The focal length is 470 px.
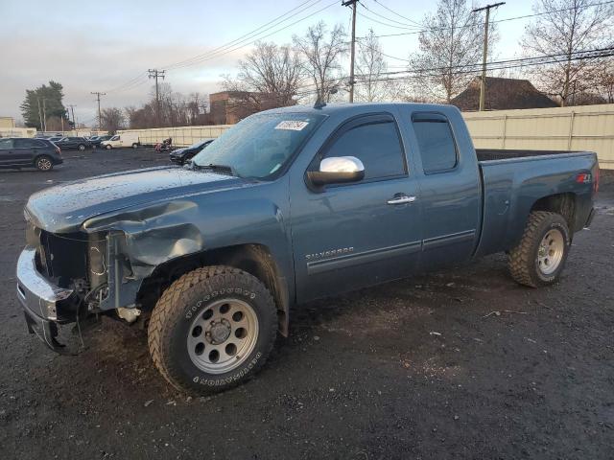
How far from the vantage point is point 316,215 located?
3396 millimetres

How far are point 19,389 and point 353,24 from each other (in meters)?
32.2

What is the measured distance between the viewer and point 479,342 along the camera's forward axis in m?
3.90

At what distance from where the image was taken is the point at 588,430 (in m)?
2.77

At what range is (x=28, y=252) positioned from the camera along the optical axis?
357cm

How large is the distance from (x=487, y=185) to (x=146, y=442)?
356cm

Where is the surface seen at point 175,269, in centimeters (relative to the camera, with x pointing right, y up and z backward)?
(-90, -27, -324)

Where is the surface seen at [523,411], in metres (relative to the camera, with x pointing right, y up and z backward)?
(1.35, -1.14, -2.96)

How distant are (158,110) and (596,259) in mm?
80115

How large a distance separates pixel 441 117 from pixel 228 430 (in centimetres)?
322

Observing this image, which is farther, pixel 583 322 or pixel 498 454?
pixel 583 322

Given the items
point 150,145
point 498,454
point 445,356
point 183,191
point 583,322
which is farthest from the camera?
point 150,145

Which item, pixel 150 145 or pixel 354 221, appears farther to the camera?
pixel 150 145

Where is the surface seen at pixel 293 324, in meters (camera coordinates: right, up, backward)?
(-0.13, -0.86, -4.29)

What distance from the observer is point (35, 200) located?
334 cm

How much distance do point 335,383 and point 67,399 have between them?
5.83ft

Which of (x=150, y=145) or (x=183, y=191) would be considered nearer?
(x=183, y=191)

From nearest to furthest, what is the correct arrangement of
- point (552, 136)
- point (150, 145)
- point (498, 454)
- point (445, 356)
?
point (498, 454) < point (445, 356) < point (552, 136) < point (150, 145)

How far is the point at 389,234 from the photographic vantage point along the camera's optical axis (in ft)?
12.5

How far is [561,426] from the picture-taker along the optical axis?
2.81 m

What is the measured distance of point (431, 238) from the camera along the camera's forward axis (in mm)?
4105

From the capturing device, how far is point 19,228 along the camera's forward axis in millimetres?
9117

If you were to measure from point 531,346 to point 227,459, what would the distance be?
2.62 meters
